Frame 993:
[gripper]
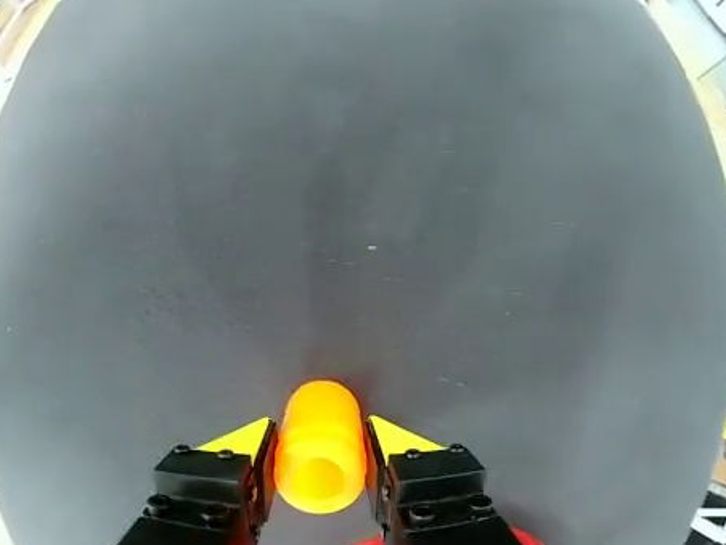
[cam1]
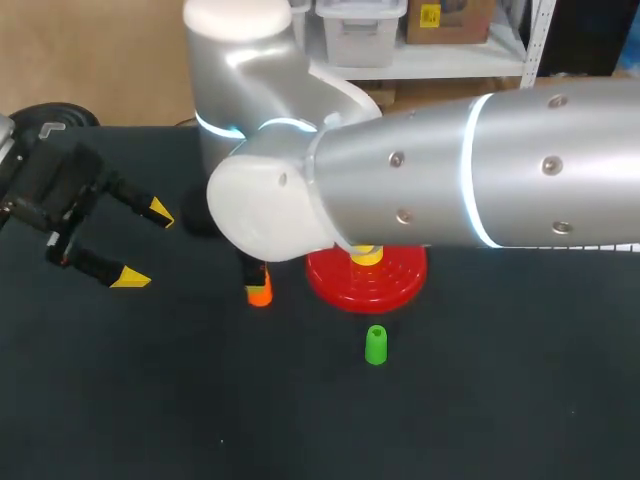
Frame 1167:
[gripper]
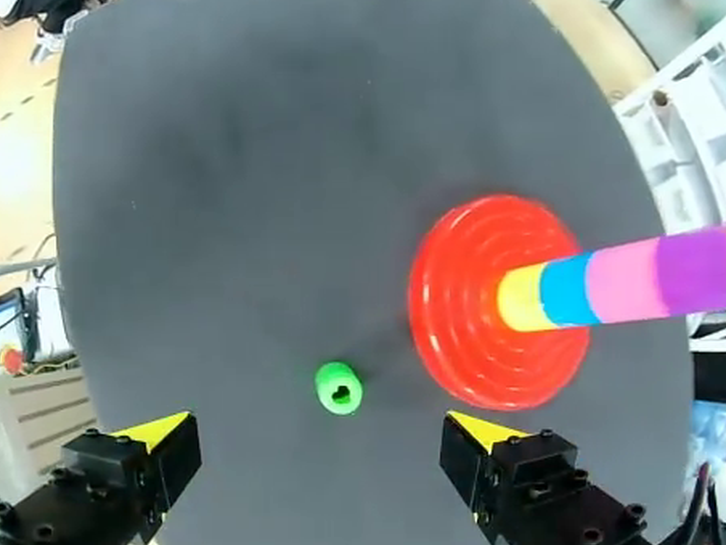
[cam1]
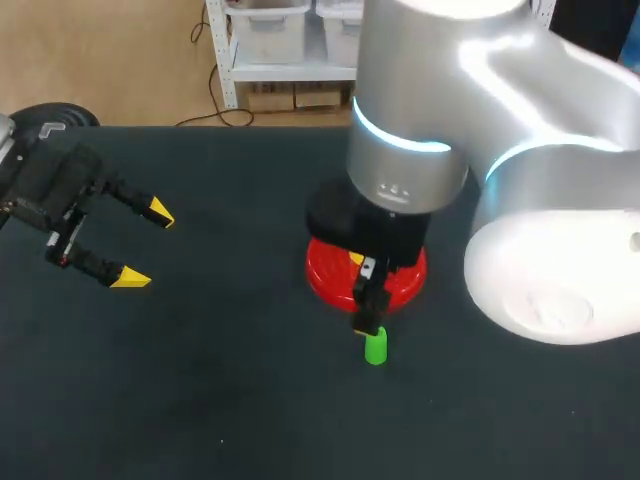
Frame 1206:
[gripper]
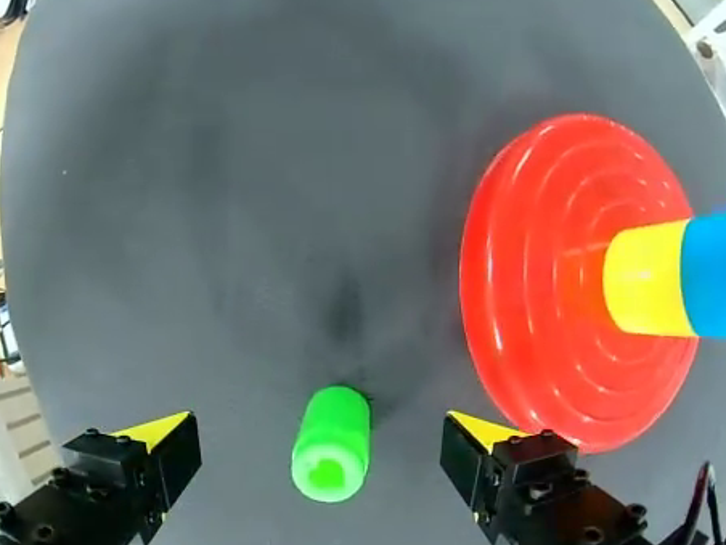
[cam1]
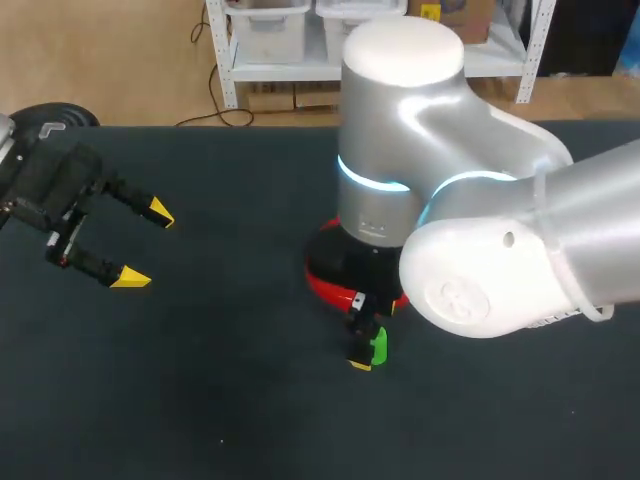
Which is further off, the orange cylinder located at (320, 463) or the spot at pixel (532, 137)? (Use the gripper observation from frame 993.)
the spot at pixel (532, 137)
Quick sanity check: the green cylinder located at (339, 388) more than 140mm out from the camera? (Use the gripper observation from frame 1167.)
yes
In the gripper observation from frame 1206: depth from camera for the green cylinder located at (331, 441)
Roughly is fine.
88mm
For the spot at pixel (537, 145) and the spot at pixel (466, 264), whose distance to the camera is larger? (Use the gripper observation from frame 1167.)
the spot at pixel (537, 145)
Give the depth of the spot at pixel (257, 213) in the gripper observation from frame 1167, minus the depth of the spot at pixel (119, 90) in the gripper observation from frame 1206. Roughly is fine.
94mm
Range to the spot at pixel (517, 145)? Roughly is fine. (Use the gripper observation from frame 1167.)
284mm
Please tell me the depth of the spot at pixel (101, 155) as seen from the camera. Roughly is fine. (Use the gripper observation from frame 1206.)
145mm
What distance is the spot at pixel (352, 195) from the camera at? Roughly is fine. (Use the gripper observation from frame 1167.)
254mm
